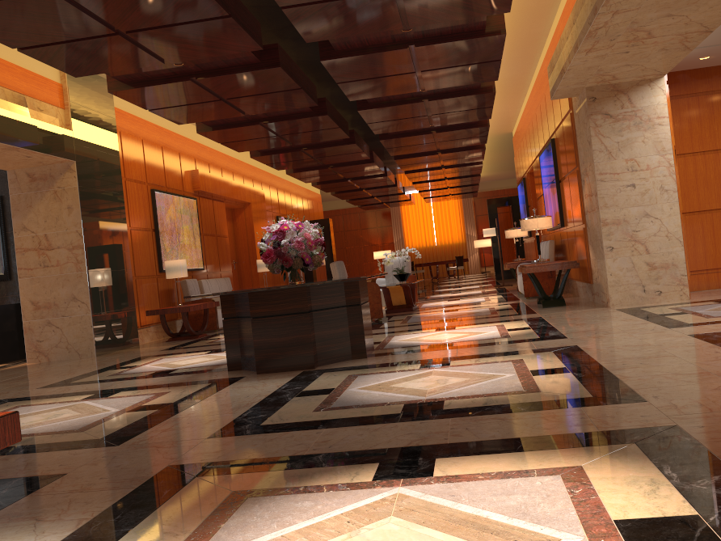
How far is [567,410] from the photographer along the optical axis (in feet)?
11.7

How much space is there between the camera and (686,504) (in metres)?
2.15

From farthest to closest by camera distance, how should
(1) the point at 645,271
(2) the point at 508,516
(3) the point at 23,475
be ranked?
(1) the point at 645,271 → (3) the point at 23,475 → (2) the point at 508,516

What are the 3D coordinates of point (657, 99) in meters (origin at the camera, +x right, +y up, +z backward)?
(3.62, 2.09, -8.61)

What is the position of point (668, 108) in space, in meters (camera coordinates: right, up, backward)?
(3.75, 1.97, -8.59)

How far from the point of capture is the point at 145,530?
99.0 inches

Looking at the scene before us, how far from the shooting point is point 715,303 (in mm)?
7821

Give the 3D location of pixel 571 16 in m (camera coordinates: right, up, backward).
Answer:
(2.14, 2.56, -7.14)

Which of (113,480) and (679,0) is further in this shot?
(679,0)

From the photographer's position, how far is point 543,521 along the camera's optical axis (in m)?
2.15

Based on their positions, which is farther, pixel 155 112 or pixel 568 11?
pixel 155 112

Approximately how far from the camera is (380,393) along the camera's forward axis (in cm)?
465

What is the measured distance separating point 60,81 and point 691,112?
28.6 feet

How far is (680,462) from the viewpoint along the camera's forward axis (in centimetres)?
255

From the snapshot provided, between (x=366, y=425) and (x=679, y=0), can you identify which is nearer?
(x=366, y=425)

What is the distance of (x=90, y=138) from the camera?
10.5 m

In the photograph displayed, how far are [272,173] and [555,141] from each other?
438 inches

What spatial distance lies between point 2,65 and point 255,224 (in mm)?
9536

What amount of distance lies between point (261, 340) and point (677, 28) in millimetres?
4820

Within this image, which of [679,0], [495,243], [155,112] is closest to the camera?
[679,0]

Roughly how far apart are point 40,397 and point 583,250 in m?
7.05

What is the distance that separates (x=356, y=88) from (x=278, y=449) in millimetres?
7185

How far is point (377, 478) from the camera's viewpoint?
2795 millimetres
